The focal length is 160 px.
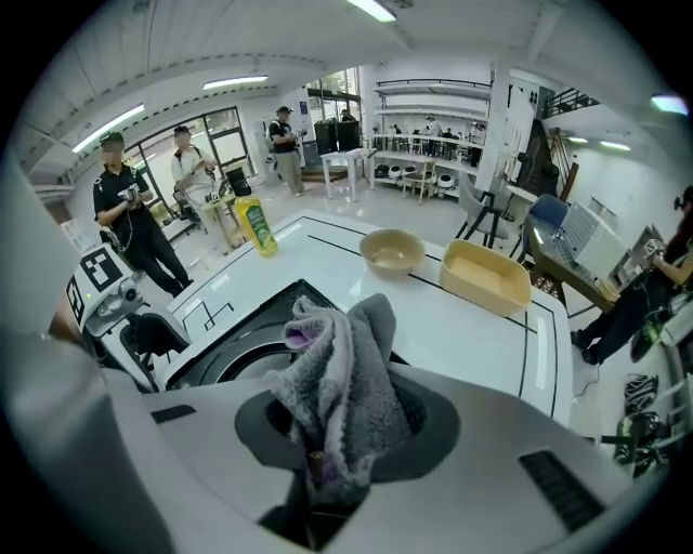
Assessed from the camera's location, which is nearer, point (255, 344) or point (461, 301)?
point (255, 344)

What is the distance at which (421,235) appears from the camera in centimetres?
189.0

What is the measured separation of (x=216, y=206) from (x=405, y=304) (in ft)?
6.214

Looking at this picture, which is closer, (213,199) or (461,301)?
(461,301)

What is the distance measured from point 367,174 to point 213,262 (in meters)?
3.464

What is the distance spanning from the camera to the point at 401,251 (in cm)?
32.7

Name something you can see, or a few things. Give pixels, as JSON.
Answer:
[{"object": "burner ring", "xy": [234, 352]}, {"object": "cloth", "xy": [340, 388]}]

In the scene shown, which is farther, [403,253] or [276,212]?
[276,212]

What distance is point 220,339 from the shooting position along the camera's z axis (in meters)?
0.151

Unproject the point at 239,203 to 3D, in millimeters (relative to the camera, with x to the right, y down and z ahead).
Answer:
(-227, -159, 286)

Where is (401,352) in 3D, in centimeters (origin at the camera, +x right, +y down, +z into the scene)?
(7.2, 10.0, 21.1)

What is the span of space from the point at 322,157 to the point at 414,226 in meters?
1.811

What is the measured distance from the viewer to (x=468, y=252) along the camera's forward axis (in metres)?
0.294

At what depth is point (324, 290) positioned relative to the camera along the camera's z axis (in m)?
0.299

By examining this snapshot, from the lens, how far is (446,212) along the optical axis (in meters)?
2.244

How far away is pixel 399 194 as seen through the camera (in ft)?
9.278

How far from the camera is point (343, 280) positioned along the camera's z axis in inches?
12.23

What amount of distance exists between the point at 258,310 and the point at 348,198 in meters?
3.089
